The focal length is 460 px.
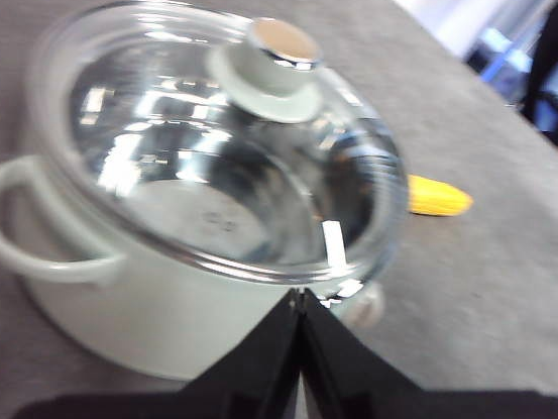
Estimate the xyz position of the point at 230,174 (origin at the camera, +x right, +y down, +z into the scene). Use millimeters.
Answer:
(-42, -31, 403)

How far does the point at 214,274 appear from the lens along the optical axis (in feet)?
0.693

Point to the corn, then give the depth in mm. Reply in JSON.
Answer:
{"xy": [436, 196], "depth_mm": 528}

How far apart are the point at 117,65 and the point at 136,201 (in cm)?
10.3

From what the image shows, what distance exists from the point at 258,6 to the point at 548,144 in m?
0.591

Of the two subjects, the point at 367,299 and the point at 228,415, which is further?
the point at 367,299

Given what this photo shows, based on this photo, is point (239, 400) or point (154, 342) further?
point (154, 342)

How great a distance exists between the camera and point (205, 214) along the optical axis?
15.12 inches

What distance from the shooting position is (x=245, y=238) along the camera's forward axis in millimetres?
384

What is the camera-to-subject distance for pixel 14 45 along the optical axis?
0.462m

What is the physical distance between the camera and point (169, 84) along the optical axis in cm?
34.7

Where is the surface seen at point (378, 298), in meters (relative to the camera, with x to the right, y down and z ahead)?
(0.064, 0.057, 0.291)

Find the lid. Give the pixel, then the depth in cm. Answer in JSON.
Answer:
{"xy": [210, 140], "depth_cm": 38.5}

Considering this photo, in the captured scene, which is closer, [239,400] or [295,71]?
[239,400]

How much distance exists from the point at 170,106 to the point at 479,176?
49.5 cm

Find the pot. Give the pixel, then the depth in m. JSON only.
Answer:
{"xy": [140, 313], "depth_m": 0.236}

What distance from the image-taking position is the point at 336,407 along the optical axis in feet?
0.244

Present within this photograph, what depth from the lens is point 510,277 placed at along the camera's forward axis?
1.746 ft

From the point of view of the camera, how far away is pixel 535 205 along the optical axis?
0.676 m

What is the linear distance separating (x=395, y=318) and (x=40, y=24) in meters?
0.472
